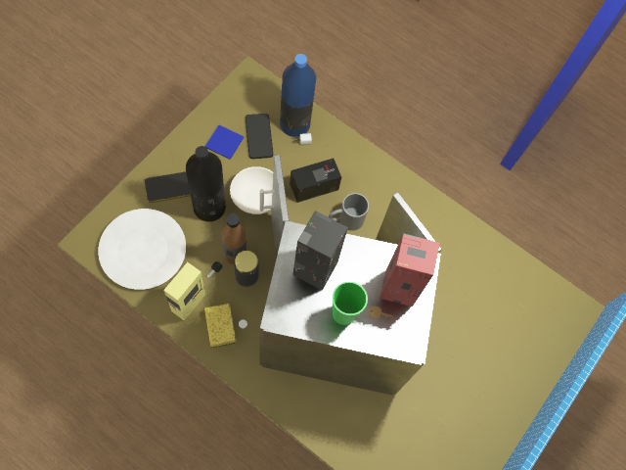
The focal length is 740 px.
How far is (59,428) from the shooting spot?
95.35 inches

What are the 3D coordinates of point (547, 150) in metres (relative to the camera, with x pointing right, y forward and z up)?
(0.928, 2.950, 0.335)

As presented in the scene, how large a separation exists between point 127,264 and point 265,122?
0.56 meters

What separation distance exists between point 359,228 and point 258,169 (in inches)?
12.51

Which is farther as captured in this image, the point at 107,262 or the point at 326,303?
the point at 107,262

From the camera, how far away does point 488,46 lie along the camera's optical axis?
3.12 metres

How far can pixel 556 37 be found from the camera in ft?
10.38

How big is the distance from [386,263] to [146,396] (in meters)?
1.22

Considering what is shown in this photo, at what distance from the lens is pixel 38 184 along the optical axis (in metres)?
2.74

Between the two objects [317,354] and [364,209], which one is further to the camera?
[364,209]

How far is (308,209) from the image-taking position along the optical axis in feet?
6.69

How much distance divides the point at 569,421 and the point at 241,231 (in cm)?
143.5

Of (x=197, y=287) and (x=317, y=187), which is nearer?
(x=197, y=287)

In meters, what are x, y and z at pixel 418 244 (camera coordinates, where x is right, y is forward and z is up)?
(0.200, 1.417, -0.018)

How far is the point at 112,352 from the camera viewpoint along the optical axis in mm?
2527

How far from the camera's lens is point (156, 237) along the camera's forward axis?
77.65 inches

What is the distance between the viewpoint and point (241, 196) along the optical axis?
6.661ft

